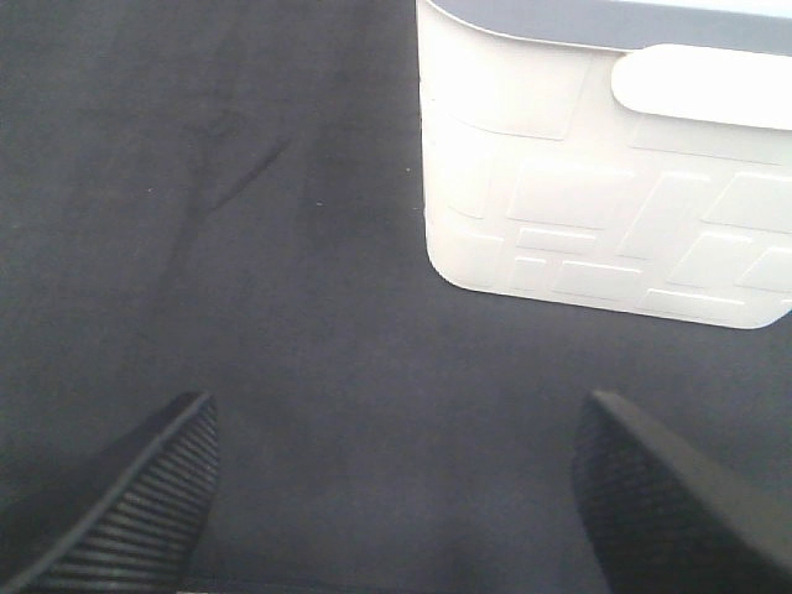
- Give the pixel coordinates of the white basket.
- (582, 199)
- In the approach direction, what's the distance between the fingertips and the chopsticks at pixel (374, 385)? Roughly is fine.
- This photo doesn't show any chopsticks.
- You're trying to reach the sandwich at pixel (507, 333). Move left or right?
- I don't see any sandwich in this image.
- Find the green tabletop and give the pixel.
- The camera can't see the green tabletop from here.
